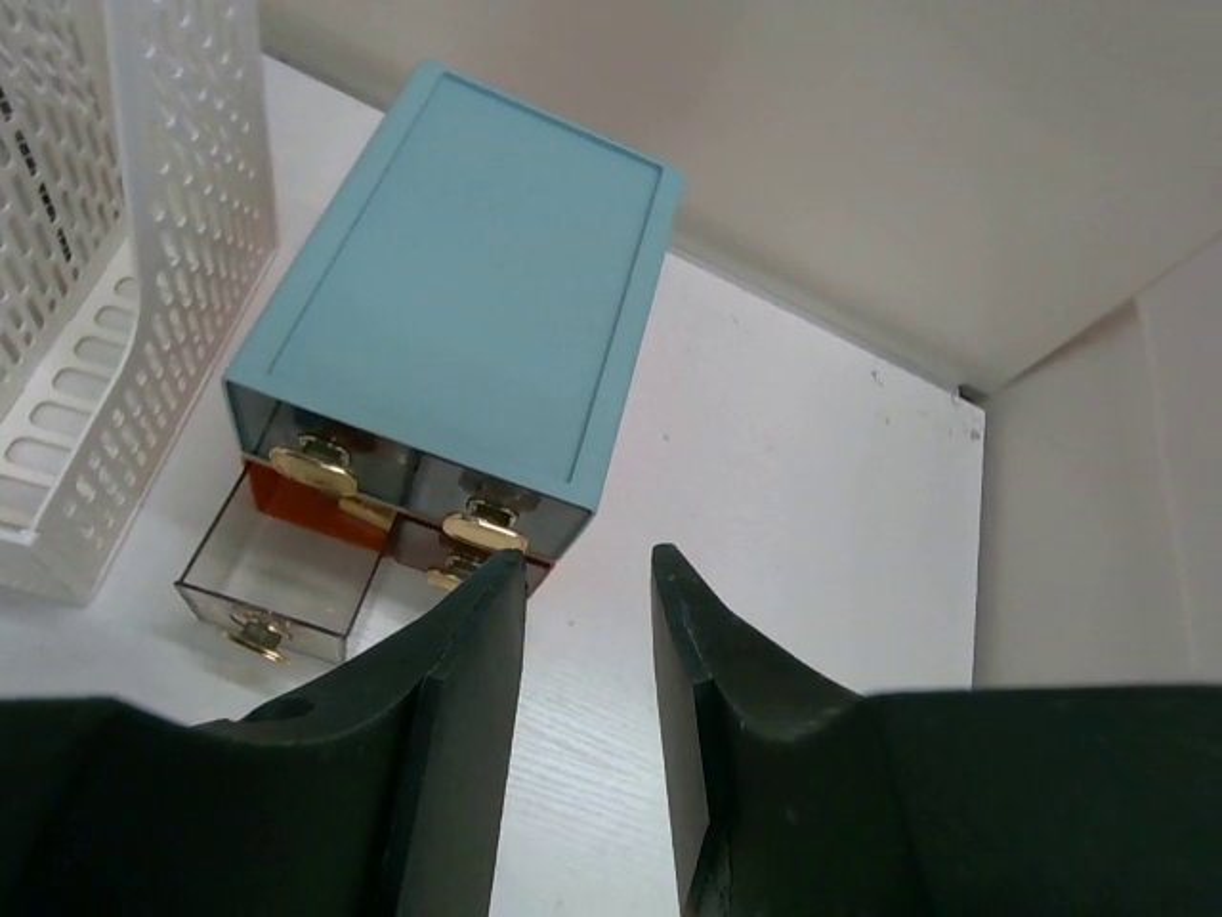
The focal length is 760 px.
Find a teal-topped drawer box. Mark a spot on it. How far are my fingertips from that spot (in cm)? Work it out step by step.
Where the fingertips would meet: pixel (588, 561), depth ≈ 14.9 cm
Teal-topped drawer box: pixel (461, 268), depth ≈ 36.1 cm
Forward = object depth − fingertip depth = 36.1 − 14.9 = 21.2 cm
Right of the fingertips ≈ -6.8 cm
Down from the fingertips ≈ -11.3 cm
Straight-line distance = √(forward² + right² + down²) = √(21.2² + (-6.8)² + (-11.3)²) = 25.0 cm
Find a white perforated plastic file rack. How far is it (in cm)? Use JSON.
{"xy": [96, 289], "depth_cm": 44.4}
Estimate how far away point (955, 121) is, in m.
0.490
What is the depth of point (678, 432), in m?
0.540
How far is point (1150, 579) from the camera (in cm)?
44.3
